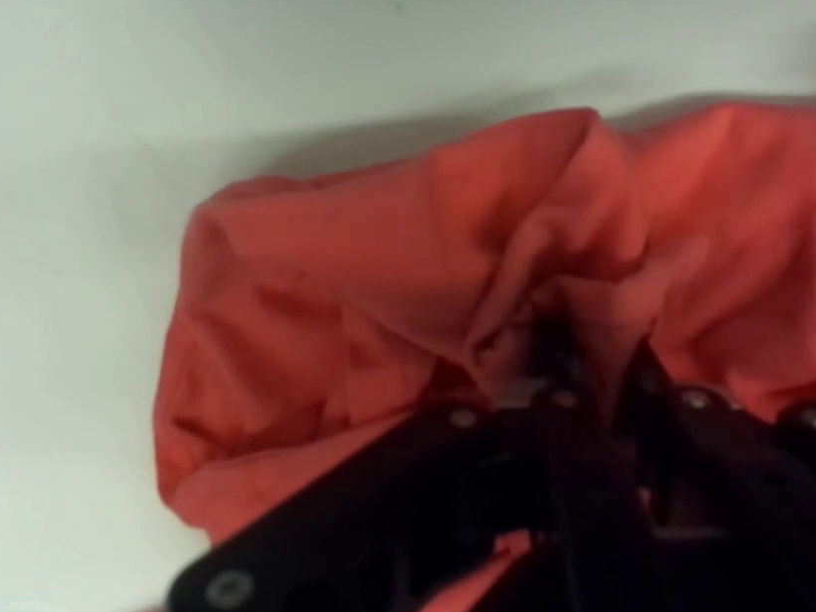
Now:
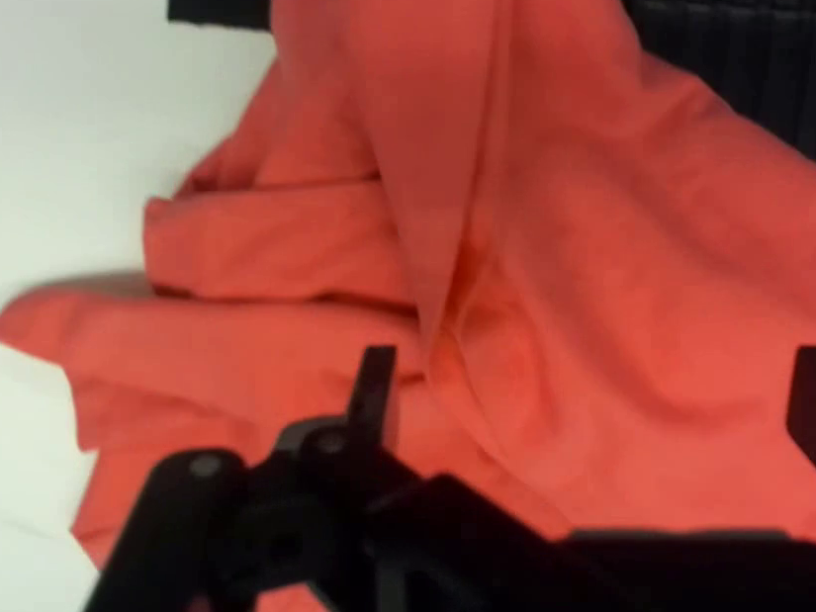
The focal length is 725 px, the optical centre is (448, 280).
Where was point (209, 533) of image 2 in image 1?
on the gripper
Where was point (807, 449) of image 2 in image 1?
on the gripper
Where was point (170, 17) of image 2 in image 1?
out of view
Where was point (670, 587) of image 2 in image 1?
on the gripper
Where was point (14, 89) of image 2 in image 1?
out of view
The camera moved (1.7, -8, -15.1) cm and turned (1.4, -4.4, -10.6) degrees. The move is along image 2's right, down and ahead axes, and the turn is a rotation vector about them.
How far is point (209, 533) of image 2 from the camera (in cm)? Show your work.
Same point in image 1: it moves with the camera, so can't triangulate
Depth ≈ 9.4 cm
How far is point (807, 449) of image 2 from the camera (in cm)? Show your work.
Same point in image 1: it moves with the camera, so can't triangulate
Depth ≈ 15.1 cm
